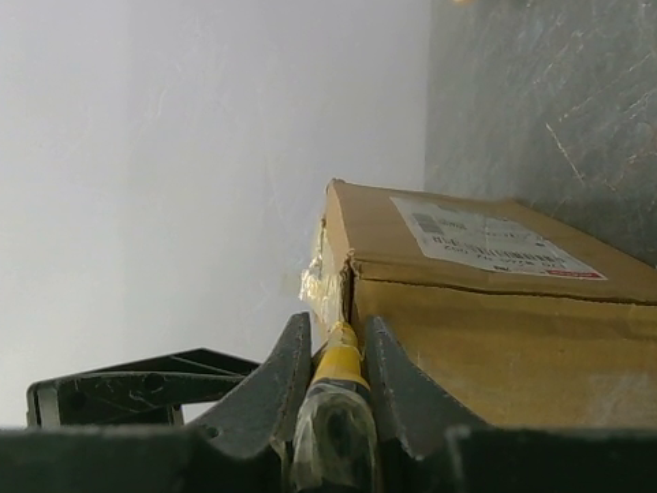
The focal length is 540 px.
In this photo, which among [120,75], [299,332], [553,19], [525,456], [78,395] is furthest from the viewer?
[120,75]

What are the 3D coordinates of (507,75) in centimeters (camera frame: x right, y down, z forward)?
(13.8, -13.2, 40.5)

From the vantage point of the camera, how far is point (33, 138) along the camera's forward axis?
2.393 ft

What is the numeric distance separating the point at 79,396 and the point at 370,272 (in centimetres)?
14.0

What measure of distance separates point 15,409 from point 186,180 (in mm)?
398

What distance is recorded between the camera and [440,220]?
275 millimetres

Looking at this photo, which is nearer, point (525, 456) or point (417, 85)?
point (525, 456)

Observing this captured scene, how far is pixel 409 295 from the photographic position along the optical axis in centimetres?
18.5

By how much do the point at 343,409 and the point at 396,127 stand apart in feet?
2.307

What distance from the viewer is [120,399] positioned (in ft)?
0.796

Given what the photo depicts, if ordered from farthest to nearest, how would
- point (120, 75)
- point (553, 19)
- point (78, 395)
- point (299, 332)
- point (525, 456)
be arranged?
point (120, 75) > point (553, 19) > point (78, 395) > point (299, 332) > point (525, 456)

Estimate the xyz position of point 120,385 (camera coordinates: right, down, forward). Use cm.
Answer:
(-9.3, 6.3, 24.3)

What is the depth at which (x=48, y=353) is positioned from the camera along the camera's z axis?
75.0cm

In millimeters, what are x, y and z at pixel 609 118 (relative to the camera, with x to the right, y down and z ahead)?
(142, -65, 263)

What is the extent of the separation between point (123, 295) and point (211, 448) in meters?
0.761

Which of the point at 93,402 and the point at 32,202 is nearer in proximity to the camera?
the point at 93,402

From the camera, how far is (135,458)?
34 millimetres

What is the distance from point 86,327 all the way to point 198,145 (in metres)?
0.295

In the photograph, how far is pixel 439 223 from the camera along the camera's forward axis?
10.50 inches

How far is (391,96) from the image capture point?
748mm

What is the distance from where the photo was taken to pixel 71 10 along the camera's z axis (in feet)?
2.365

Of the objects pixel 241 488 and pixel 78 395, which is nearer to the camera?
pixel 241 488

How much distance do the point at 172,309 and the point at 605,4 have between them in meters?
0.641
